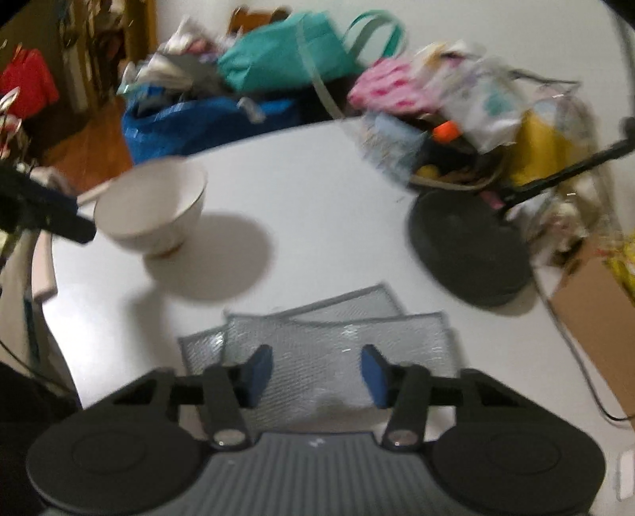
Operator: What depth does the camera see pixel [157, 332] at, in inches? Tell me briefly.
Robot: The camera sees pixel [157, 332] at a depth of 8.8 inches.
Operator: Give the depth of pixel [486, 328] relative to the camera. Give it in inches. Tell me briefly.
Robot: In camera coordinates, pixel [486, 328] has a depth of 10.1 inches.
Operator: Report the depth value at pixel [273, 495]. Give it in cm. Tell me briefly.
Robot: Along the camera's viewing axis, pixel [273, 495] is 3.9 centimeters out.
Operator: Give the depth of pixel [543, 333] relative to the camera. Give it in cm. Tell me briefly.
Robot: The camera sees pixel [543, 333] at a depth of 25.8 centimeters.
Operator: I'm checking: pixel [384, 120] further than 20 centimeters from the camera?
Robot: Yes.
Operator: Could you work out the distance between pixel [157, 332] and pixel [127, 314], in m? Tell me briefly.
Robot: In the real scene, pixel [157, 332] and pixel [127, 314] are separated by 0.040 meters, point to point.
